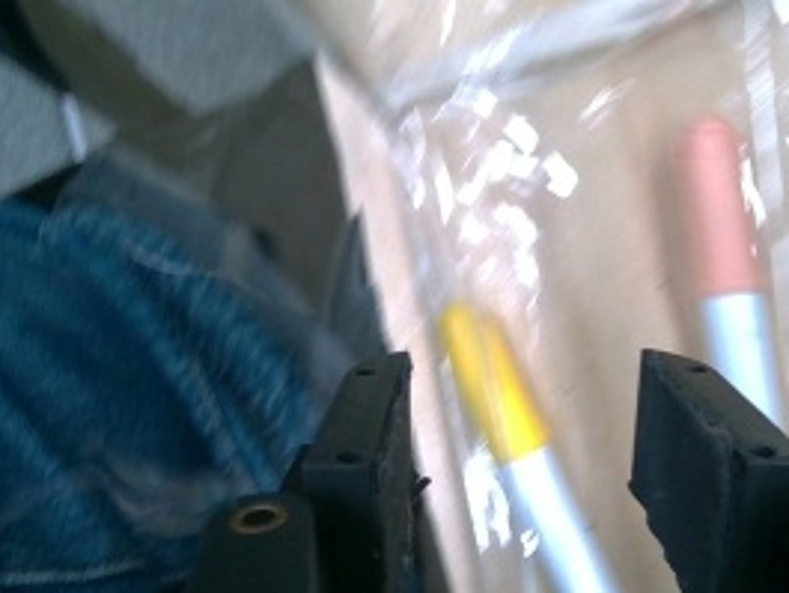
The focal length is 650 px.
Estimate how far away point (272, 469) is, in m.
0.231
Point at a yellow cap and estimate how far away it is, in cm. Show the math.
Pixel: (486, 365)
Opposite edges: (456, 306), (523, 455)
Size in pixels = sqrt((523 - 456)^2 + (455 - 306)^2) = 163 px
Physical size ≈ 4.7 cm
Distance from the camera = focal length * physical size / size in pixels = 650 * 4.7 / 163 = 18.7 cm
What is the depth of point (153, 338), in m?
0.240
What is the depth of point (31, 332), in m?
0.213
